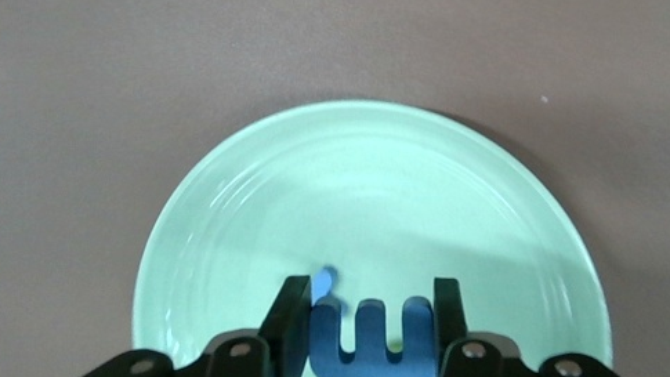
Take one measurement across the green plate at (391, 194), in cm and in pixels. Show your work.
Actual span ≈ 17.6 cm
Edge pixels: (153, 232), (578, 235)
Span in the image = √((578 - 153)² + (235 - 232)²) = 425 px
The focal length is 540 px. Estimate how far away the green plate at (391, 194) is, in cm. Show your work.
Distance from the camera = focal length · actual span / span in the image = 540 · 17.6 / 425 = 22.4 cm
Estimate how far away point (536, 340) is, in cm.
22.7
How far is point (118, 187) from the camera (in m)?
0.260
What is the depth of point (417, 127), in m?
0.221
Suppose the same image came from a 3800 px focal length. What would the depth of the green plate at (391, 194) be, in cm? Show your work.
Distance from the camera = focal length · actual span / span in the image = 3800 · 17.6 / 425 = 157.4 cm
